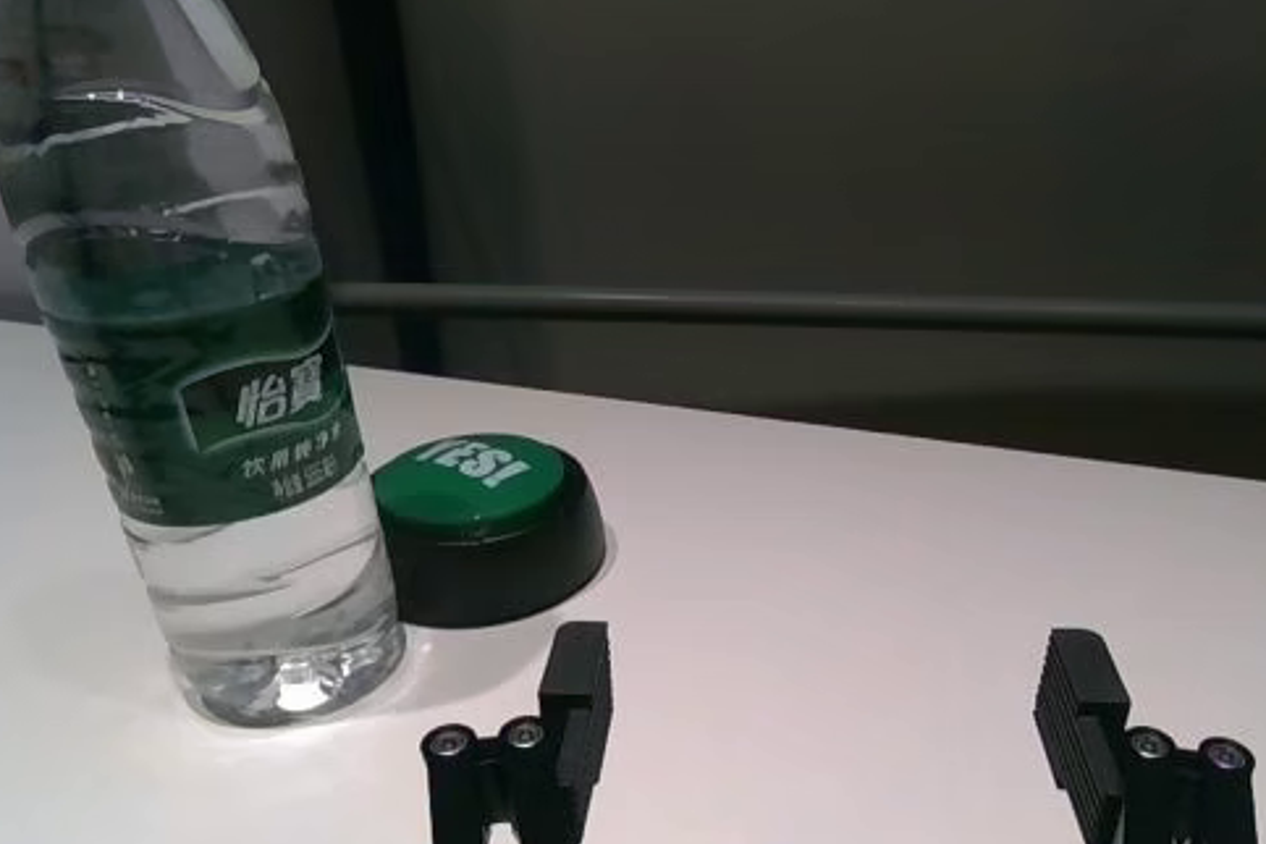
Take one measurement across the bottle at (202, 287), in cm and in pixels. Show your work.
Physical size ≈ 6.2 cm
Edge pixels: (54, 337), (315, 250)
Apparent size = √((315 − 54)² + (337 − 250)²) = 275 px
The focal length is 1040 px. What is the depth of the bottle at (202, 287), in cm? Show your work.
Depth = focal length × physical size / apparent size = 1040 × 6.2 / 275 = 23.4 cm
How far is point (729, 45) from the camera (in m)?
0.831
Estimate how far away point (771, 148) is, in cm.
86.8
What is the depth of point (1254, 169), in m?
0.807
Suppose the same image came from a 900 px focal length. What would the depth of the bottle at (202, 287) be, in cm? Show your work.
Depth = focal length × physical size / apparent size = 900 × 6.2 / 275 = 20.3 cm
